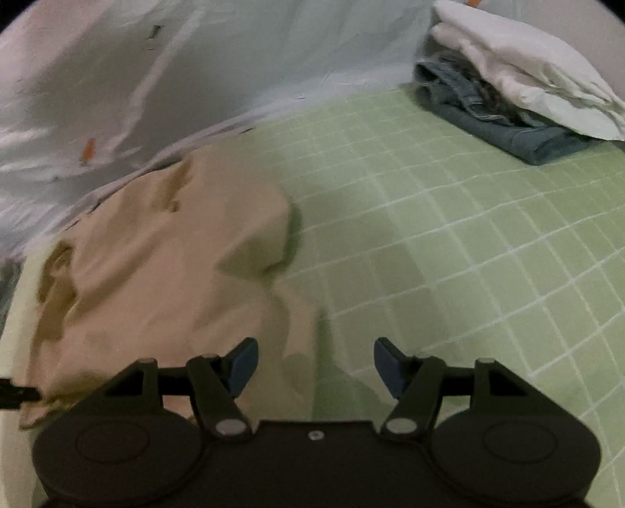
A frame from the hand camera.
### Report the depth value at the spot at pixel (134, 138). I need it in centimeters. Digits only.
42.1

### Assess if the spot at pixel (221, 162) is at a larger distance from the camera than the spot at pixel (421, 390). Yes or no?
yes

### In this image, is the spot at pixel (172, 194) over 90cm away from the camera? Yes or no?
no

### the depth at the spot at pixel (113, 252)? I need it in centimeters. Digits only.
34.0

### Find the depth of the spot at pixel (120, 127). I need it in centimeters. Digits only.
39.1

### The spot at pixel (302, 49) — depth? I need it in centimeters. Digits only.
38.7

